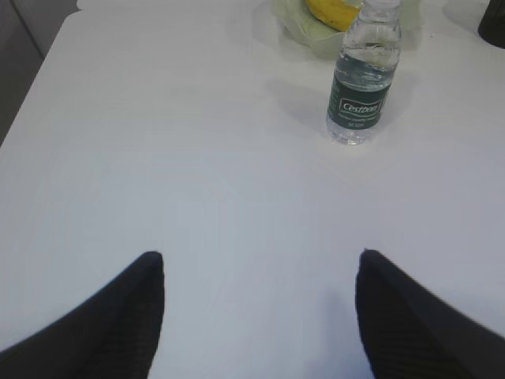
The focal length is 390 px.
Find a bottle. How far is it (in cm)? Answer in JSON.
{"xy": [367, 62], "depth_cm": 36.4}
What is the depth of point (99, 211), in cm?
40.0
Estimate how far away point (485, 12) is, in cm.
56.6
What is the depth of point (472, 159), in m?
0.43
